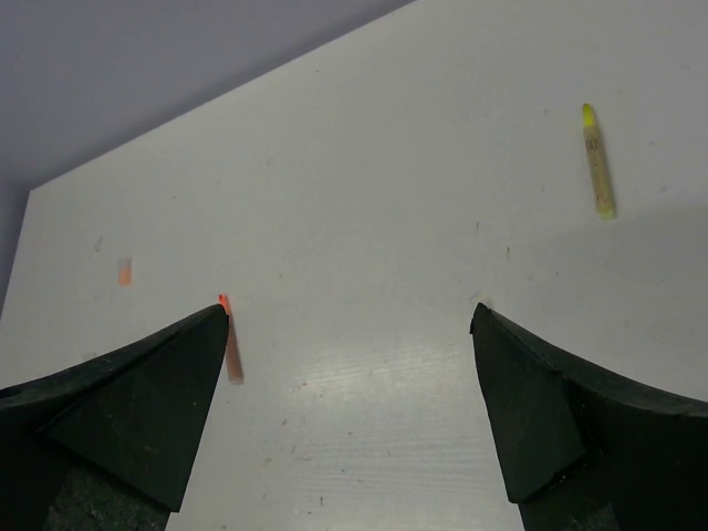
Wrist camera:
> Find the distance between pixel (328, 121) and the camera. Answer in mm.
506 mm.
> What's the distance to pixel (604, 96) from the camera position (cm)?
I'd estimate 36 cm.
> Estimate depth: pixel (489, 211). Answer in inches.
Close to 15 in.
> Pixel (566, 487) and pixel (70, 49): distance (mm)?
Straight line: 698 mm.
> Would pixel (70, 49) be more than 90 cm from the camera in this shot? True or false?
False.
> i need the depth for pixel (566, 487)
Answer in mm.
Its depth is about 81 mm.
